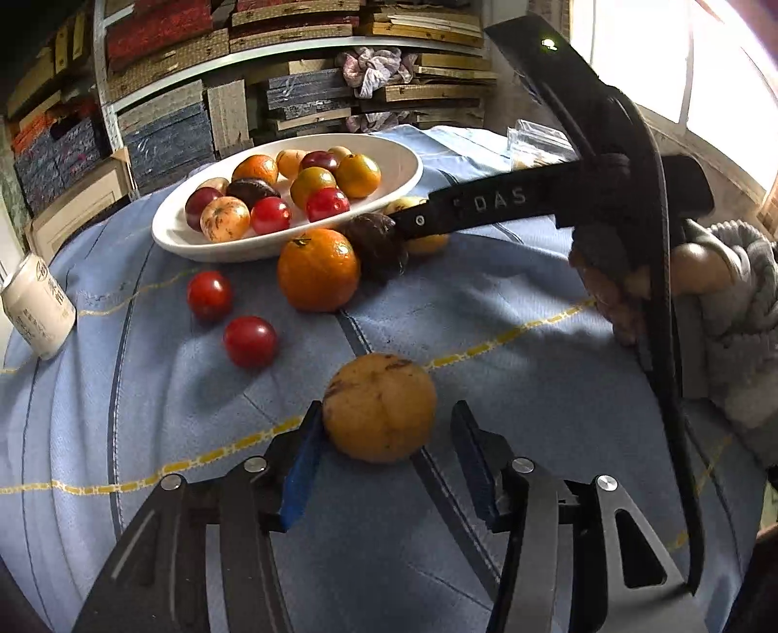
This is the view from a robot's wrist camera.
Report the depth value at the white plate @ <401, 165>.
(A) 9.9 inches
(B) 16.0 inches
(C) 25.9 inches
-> (A) 9.9 inches
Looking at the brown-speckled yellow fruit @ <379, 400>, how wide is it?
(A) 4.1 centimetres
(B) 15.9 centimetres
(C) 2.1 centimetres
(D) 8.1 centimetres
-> (A) 4.1 centimetres
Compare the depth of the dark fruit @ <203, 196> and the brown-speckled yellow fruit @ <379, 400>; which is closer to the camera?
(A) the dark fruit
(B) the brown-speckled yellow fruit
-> (B) the brown-speckled yellow fruit
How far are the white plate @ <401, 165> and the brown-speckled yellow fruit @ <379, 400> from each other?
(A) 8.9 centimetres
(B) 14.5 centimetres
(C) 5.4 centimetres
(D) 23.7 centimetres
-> (D) 23.7 centimetres
